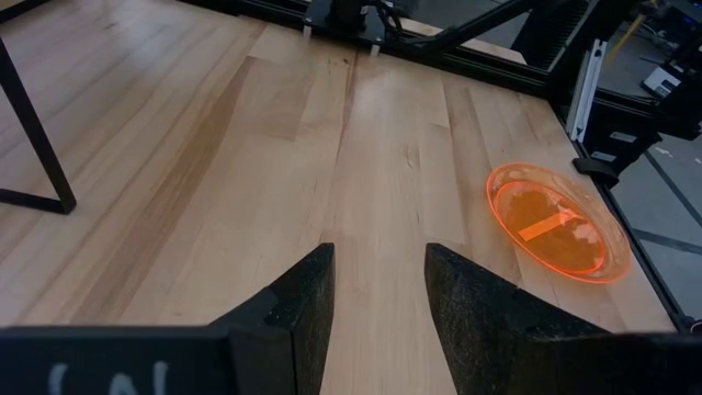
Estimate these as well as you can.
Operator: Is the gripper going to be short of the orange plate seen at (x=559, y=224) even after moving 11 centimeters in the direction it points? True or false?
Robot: True.
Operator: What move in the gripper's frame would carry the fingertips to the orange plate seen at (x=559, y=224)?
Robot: Right by 21.1 centimeters / down by 9.8 centimeters / forward by 25.3 centimeters.
